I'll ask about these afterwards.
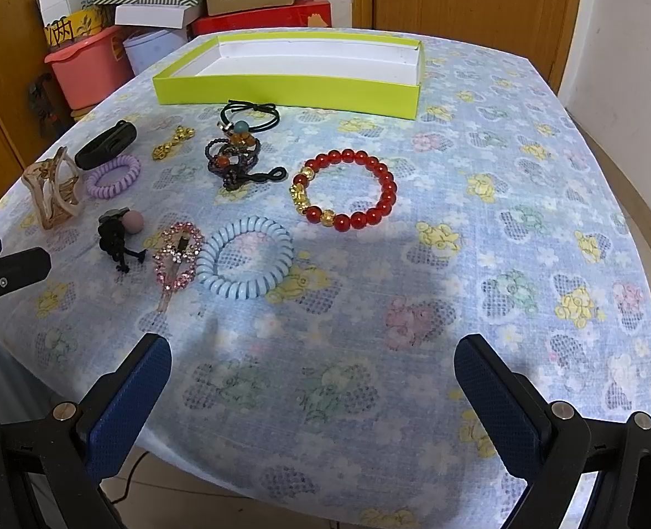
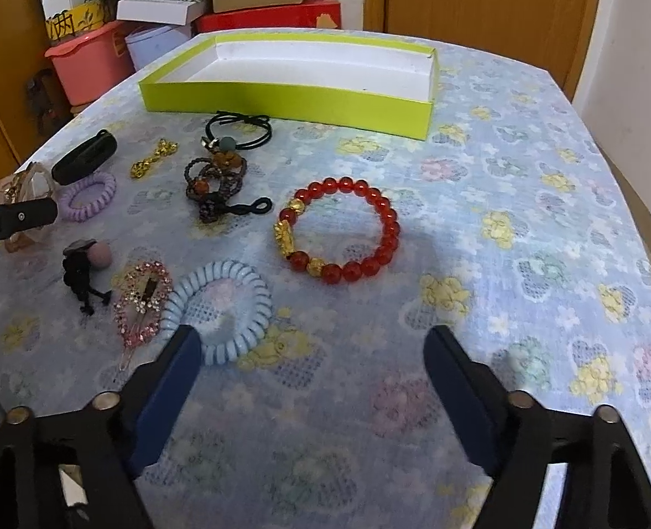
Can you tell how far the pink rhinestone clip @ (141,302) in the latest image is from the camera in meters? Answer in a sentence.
It's 0.150 m away.
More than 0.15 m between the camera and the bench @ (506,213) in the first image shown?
yes
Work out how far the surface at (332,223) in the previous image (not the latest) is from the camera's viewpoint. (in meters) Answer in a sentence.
That's 0.197 m.
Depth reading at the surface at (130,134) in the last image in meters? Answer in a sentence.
The camera is 0.265 m from the surface at (130,134) in the last image.
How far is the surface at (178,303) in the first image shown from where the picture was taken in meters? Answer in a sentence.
It's about 0.168 m away.
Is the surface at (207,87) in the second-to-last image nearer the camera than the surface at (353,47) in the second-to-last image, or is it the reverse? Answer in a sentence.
The surface at (207,87) in the second-to-last image is in front.
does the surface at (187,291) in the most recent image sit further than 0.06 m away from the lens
yes
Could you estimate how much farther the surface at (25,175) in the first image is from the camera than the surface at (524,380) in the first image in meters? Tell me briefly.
Approximately 0.109 m.
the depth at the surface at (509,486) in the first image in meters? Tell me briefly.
Roughly 0.107 m.
